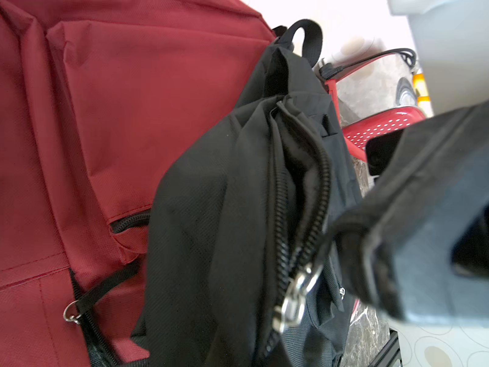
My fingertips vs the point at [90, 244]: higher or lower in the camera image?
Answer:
Lower
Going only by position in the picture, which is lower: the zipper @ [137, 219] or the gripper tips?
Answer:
The gripper tips
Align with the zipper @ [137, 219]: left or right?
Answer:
Left
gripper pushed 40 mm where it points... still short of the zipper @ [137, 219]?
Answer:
Yes
